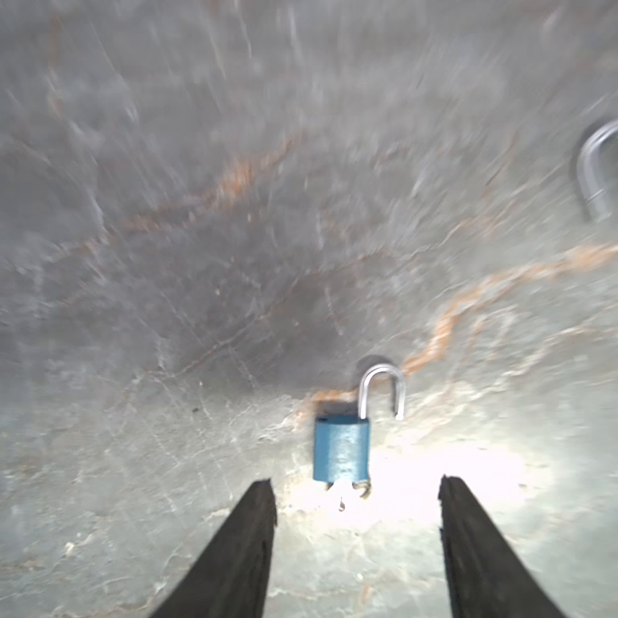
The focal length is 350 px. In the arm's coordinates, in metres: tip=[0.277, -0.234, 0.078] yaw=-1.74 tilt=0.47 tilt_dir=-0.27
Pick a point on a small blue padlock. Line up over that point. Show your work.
Small blue padlock: pixel (342, 443)
Where the gripper would land: (340, 428)
Error right in the picture: about 0.001 m
Error up in the picture: about -0.006 m
Picture right, in the arm's axes = (cos(yaw), sin(yaw)) = (cos(-1.74), sin(-1.74)) = (-0.168, -0.986)
Picture up, in the arm's axes = (-sin(yaw), cos(yaw)) = (0.986, -0.168)
Move = error right * picture right + error up * picture up = 0.001 * (-0.168, -0.986) + (-0.006) * (0.986, -0.168) = (-0.006, 0.000) m
New position = tip + move = (0.277, -0.234) + (-0.006, 0.000) = (0.271, -0.234) m
Distance to move = sqrt((-0.006)^2 + 0.000^2) = 0.006 m
Already lined up (within 0.02 m)? 0.006 < 0.02, so yes
